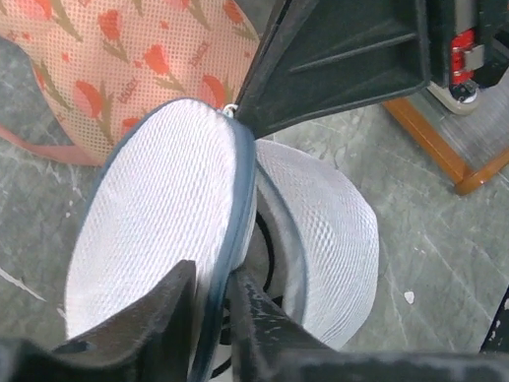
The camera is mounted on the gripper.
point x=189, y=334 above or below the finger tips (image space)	below
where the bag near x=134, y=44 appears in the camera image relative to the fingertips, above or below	above
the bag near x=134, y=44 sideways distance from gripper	left: 7.1 centimeters
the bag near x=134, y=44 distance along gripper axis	23.5 centimeters
